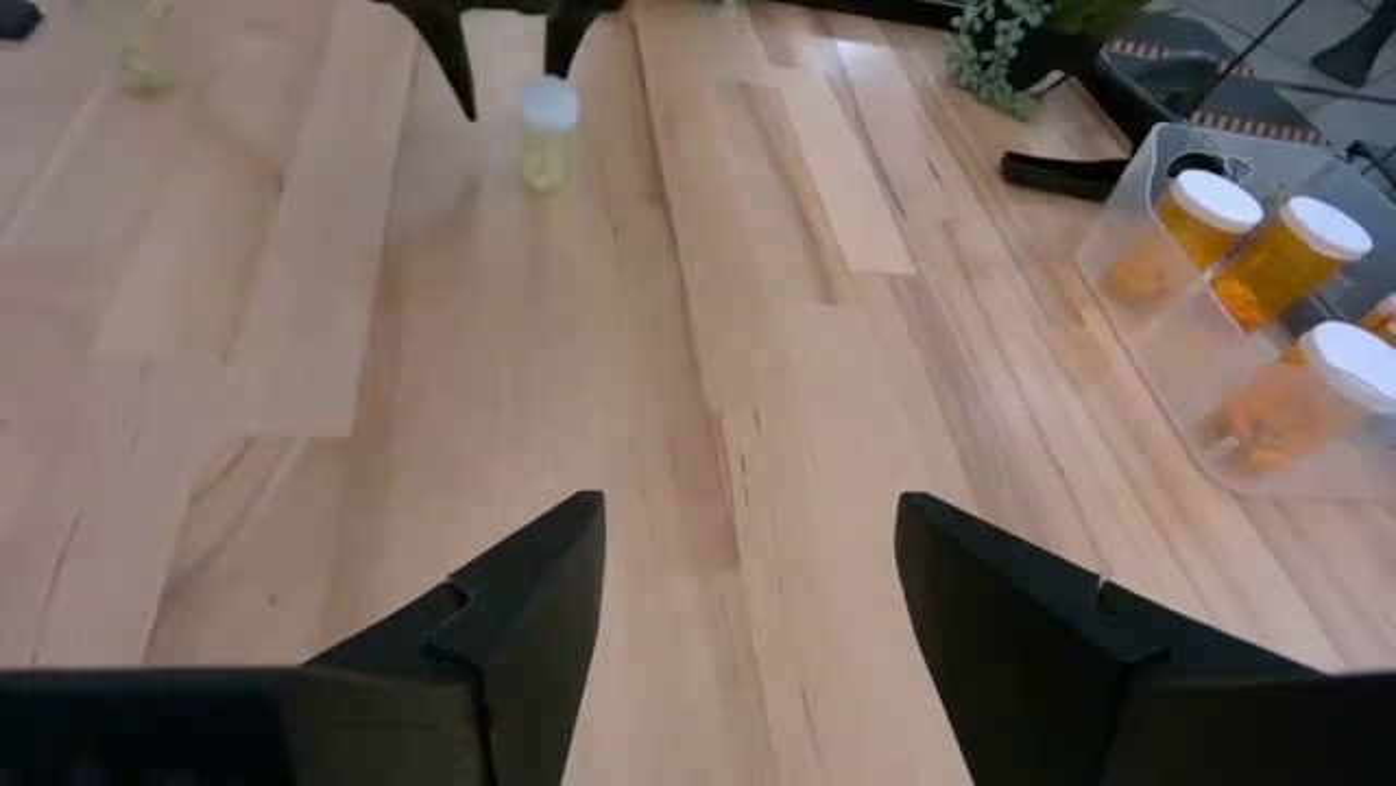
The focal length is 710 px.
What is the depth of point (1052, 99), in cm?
56.7
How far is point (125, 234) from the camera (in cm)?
28.9
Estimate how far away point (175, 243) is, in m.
0.292
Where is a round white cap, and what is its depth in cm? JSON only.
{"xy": [1213, 199], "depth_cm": 36.3}
